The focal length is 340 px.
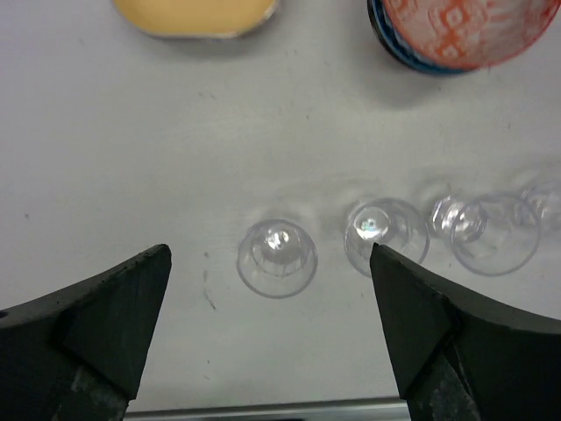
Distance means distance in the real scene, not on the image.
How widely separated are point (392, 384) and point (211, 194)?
0.266m

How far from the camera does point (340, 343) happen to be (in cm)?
34.5

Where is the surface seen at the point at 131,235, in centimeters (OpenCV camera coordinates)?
(-15.6, 2.3, 34.5)

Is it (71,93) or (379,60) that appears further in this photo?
(71,93)

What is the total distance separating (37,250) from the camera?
0.356 m

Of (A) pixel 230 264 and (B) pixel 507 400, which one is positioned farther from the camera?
(A) pixel 230 264

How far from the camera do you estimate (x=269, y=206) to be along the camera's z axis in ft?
1.080

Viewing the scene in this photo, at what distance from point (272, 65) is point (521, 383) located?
303mm

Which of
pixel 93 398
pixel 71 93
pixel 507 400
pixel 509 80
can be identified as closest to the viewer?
pixel 507 400

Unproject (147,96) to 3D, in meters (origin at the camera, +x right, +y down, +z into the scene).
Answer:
(-0.131, -0.111, 0.322)

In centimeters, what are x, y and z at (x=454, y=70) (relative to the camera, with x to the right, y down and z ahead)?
(11.8, -10.0, 23.7)

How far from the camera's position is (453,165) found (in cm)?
31.0

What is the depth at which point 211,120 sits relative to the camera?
32.1 cm

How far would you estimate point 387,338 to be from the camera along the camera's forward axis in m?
0.127

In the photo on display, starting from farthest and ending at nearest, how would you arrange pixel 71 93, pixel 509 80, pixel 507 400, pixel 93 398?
1. pixel 71 93
2. pixel 509 80
3. pixel 93 398
4. pixel 507 400

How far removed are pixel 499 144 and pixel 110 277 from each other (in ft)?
1.073

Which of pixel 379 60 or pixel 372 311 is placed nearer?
pixel 379 60

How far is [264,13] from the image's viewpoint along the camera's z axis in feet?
0.874

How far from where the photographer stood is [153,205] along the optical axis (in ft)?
1.109

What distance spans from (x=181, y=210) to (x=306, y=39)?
19.7 cm

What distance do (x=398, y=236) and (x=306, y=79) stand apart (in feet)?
0.554

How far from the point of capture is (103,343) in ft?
0.315

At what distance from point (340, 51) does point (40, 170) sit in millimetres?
316
